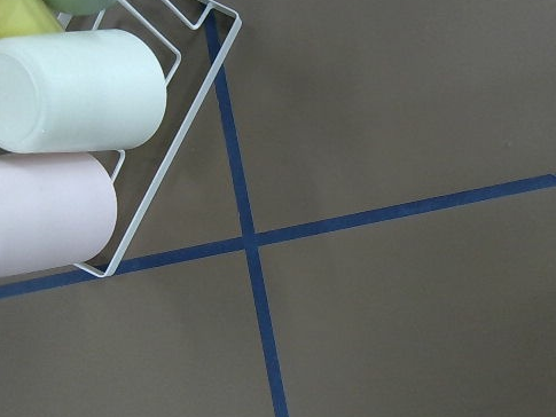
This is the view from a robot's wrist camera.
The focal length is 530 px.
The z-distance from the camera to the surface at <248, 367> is 40.9 centimetres.
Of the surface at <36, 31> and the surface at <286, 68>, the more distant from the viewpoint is the surface at <286, 68>.
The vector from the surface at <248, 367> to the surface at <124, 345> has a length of 9.7 centimetres.
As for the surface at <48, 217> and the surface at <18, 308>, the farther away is the surface at <18, 308>.
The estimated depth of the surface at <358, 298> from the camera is 40.2 centimetres.
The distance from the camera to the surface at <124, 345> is 42.1 centimetres.
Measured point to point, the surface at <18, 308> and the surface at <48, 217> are 18.0 centimetres apart.
